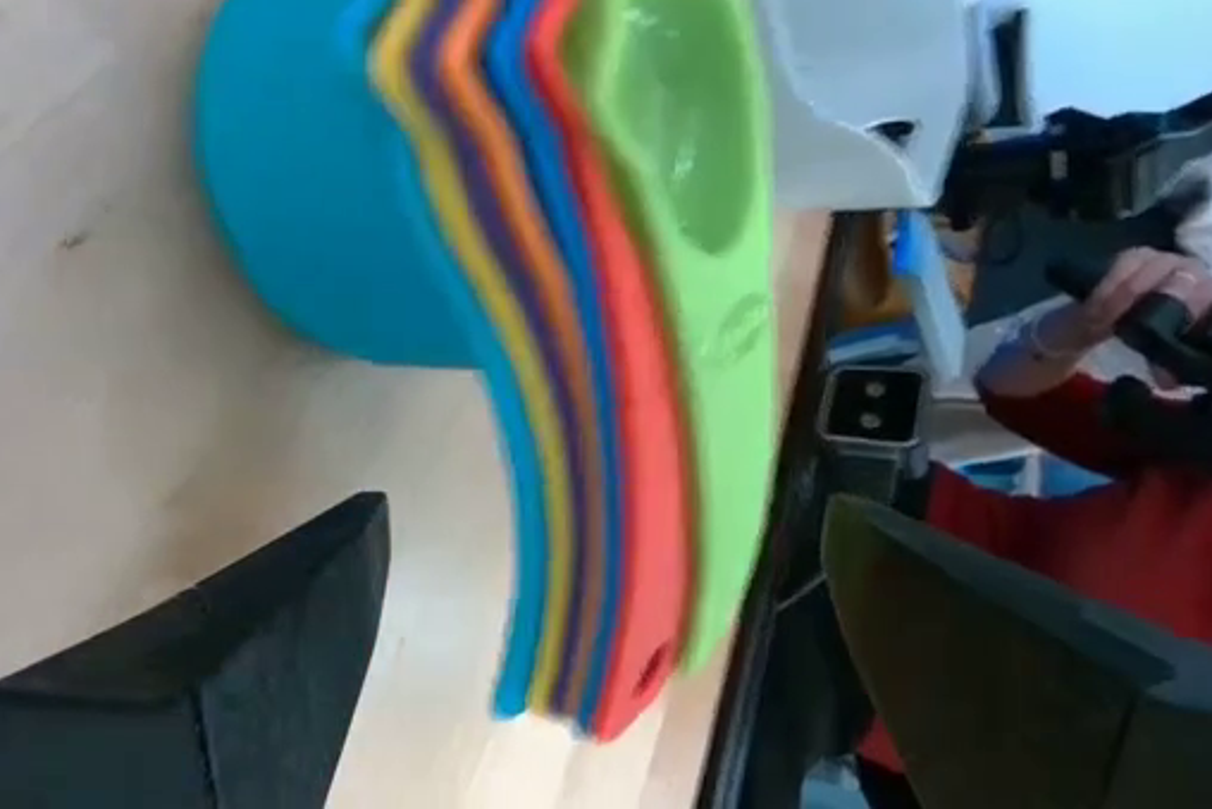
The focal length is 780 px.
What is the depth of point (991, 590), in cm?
7.5
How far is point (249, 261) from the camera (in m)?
0.127
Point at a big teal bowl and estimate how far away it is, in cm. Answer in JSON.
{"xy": [320, 223], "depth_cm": 11.3}
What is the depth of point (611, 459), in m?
0.108
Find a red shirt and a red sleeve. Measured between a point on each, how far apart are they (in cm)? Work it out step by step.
Red shirt: pixel (1170, 542), depth ~ 55.5 cm
Red sleeve: pixel (1058, 416), depth ~ 67.4 cm
Difference across the image ~ 8.8 cm
Depth difference = 67.4 - 55.5 = 11.9 cm
Distance = sqrt(difference across the image**2 + depth difference**2) = sqrt(8.8**2 + 11.9**2) = 14.8 cm
